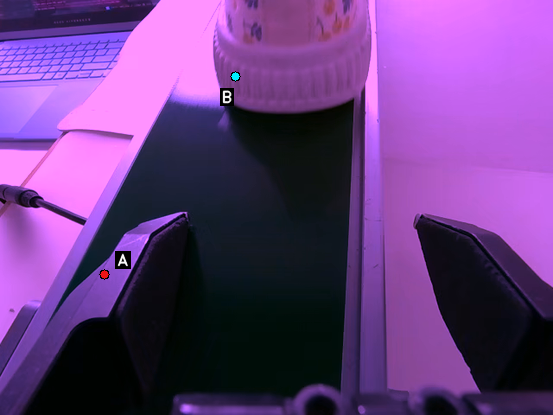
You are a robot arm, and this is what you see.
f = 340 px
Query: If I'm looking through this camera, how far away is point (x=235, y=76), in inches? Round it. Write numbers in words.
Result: five inches
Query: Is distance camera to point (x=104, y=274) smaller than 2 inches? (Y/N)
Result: N
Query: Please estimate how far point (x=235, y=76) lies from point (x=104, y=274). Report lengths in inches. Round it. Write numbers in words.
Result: four inches
